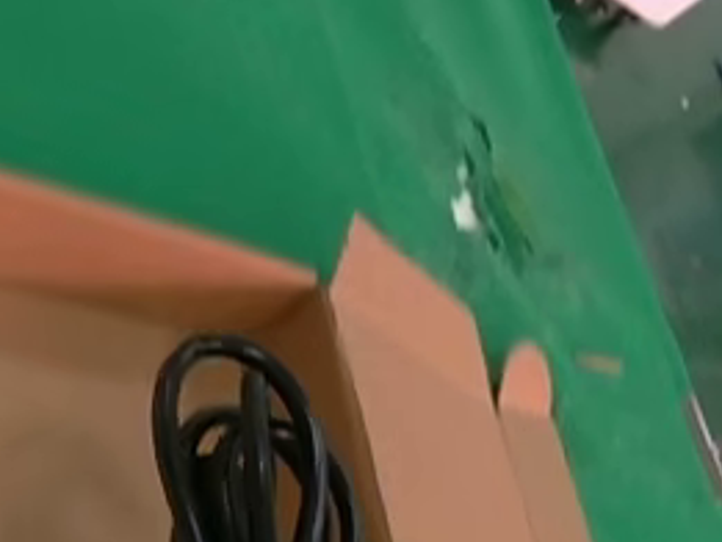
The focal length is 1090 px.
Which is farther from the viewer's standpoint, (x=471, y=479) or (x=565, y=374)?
(x=565, y=374)

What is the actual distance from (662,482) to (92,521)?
411mm

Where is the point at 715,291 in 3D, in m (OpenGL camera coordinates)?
(0.904, -0.063, -2.996)

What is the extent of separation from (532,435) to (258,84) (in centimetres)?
23.5

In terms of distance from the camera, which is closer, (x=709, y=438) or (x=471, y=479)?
(x=471, y=479)

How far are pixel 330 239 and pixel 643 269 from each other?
12.87 inches

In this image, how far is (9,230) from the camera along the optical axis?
0.362m

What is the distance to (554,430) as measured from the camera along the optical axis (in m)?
0.611

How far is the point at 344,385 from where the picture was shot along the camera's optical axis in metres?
0.421

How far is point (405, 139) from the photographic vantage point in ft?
2.185

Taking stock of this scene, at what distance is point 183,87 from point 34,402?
0.699 feet

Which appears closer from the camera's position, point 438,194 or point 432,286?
point 432,286

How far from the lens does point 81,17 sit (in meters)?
0.500

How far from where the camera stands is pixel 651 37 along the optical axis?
3735 millimetres

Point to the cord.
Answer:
(250, 488)

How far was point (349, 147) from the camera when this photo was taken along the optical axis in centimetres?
61.4

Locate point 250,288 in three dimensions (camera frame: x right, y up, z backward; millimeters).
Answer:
(-44, -7, -430)

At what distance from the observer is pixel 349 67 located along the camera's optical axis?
660 mm
